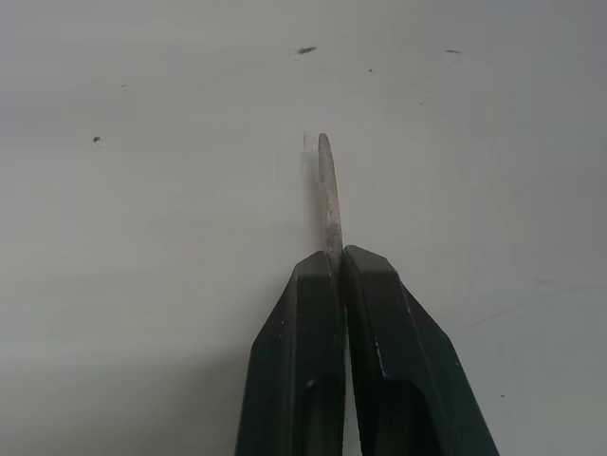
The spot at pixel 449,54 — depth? 14.7 centimetres
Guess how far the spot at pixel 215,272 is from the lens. 10.0 centimetres
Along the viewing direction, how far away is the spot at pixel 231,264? 10.2 centimetres
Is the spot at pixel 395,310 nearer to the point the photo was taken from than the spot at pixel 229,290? yes
